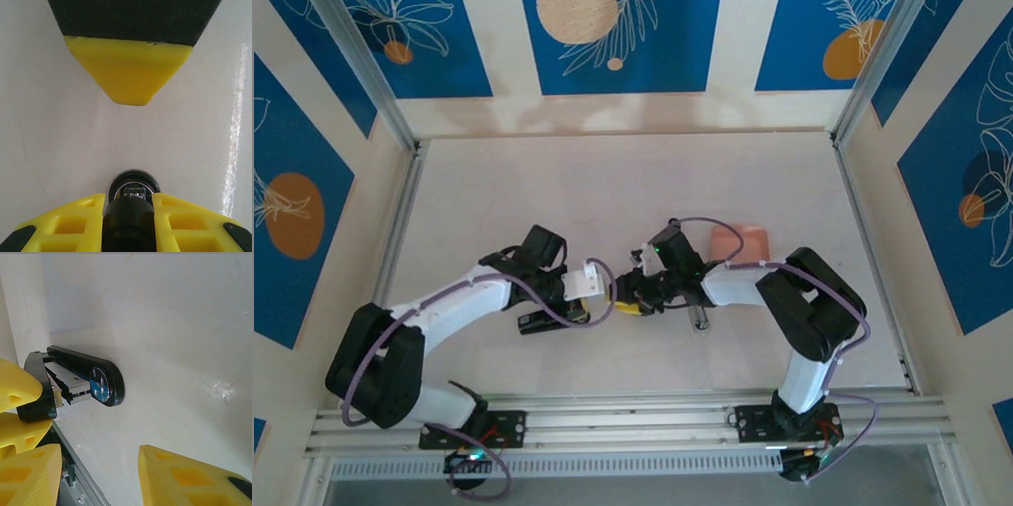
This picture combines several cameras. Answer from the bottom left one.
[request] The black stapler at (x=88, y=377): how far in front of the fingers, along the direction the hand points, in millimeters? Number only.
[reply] 87
